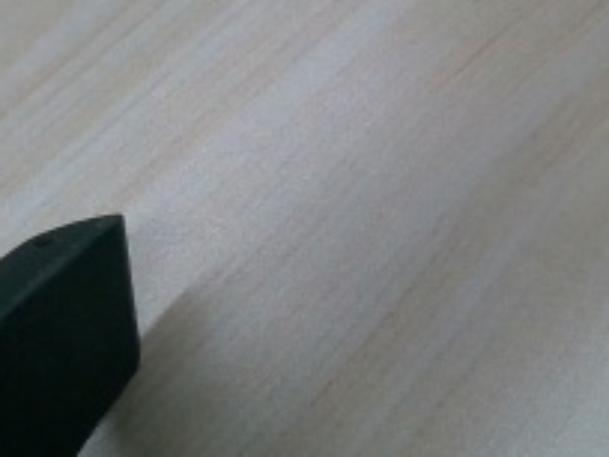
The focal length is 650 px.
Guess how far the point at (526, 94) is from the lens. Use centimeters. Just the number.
11.7

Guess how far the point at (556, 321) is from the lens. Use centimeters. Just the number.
10.0

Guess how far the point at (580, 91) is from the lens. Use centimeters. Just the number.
11.6

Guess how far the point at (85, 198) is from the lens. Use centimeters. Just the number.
11.9

